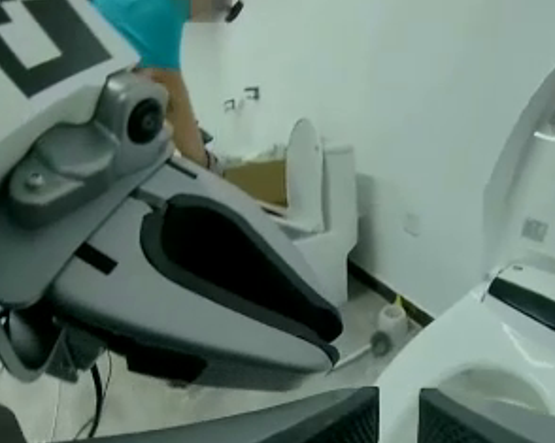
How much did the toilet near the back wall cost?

The photo can't show what that toilet cost, so I can't tell.

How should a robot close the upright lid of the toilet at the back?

It should hold the lid by its edge and lower it slowly so it doesn't slam.

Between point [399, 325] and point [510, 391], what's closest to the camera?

point [510, 391]

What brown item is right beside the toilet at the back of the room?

A brown cardboard-like box is beside the toilet at the back.

